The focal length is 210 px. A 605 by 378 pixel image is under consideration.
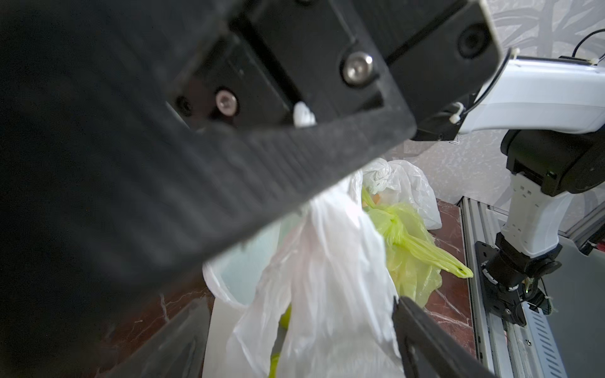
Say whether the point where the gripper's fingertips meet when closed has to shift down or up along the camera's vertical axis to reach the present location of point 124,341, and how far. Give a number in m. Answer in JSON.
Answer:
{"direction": "down", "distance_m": 0.183}

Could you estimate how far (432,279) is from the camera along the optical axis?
0.409 m

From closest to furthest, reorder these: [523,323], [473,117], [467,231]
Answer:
[473,117] → [523,323] → [467,231]

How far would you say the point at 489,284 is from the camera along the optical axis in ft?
1.584

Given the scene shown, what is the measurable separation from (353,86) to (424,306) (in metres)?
0.520

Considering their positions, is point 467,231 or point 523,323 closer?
point 523,323

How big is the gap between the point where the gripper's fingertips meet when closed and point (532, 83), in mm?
248

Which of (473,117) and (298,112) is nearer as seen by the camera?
(298,112)

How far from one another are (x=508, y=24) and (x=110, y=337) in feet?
3.419

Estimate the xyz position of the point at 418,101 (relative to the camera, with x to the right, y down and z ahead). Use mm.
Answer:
(36, -25, 66)

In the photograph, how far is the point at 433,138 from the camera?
0.588ft

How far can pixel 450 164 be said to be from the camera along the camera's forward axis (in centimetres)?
72.5

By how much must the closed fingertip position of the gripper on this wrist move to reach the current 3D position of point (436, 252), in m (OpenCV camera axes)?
(0.231, 0.053, 0.267)

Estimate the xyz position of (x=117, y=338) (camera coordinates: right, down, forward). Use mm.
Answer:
(-302, 231, 346)

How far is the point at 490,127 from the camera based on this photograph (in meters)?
0.193

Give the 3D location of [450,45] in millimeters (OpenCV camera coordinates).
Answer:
(41, -36, 58)

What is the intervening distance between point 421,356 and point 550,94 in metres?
0.253

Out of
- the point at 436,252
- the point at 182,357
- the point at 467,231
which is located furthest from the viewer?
the point at 467,231

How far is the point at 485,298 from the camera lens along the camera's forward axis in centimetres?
46.0

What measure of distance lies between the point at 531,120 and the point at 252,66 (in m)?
0.276

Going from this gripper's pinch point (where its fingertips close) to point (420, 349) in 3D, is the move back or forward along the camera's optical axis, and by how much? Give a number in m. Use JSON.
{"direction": "back", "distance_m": 0.021}

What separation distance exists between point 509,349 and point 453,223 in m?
0.320

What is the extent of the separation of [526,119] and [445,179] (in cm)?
63.1

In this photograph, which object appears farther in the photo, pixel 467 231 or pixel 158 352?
pixel 467 231

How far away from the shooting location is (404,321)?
0.275 feet

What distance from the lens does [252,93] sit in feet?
0.202

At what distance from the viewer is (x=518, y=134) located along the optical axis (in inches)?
11.62
